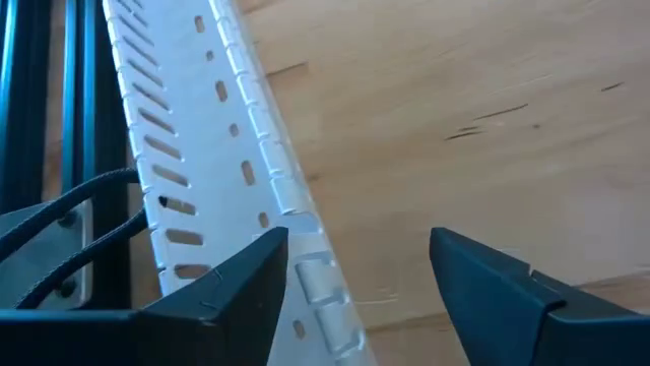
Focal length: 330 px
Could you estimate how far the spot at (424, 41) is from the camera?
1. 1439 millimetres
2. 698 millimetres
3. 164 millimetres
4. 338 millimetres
3
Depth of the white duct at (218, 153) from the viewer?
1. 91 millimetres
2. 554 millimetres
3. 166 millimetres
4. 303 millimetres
3
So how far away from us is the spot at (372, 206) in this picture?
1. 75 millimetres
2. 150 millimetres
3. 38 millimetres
2
